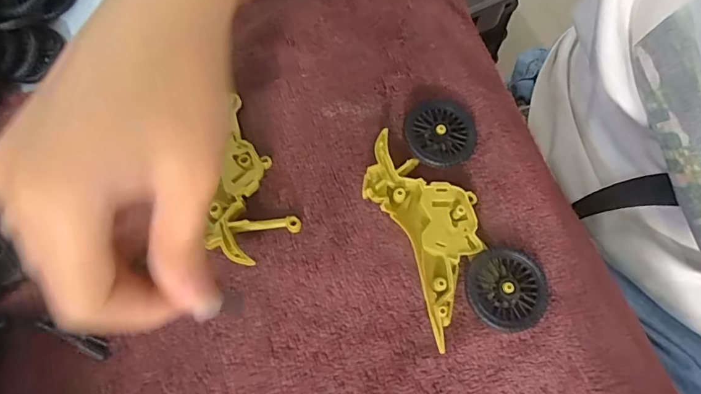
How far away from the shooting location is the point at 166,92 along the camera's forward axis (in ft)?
0.482

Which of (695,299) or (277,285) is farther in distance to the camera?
(695,299)

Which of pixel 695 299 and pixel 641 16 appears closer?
pixel 641 16

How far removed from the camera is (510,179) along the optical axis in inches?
9.41

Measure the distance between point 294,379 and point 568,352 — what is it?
12.8 cm

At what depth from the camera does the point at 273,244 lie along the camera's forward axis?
239 millimetres

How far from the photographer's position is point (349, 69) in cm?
26.7

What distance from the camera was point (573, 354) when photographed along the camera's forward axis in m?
0.213

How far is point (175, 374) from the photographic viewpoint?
225 mm

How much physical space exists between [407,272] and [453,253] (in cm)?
2.5

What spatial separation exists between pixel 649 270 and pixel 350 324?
215 mm

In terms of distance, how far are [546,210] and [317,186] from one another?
0.120 m

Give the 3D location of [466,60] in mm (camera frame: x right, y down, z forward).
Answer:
(69, -80, 268)

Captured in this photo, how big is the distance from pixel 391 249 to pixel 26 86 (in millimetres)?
249

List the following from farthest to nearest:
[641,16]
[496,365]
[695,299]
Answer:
[695,299] > [641,16] > [496,365]

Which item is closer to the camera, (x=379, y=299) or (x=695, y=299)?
(x=379, y=299)

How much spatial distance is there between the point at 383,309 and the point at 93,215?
0.451 feet

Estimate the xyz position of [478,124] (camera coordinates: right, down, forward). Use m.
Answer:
(0.070, -0.040, 0.249)

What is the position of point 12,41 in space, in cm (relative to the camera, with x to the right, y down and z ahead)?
(-20.4, -9.4, 27.6)

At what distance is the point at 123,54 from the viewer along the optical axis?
14.7 cm

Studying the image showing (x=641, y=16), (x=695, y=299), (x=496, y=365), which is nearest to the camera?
(x=496, y=365)

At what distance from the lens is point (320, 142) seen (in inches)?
10.06

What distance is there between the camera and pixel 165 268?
0.169 meters
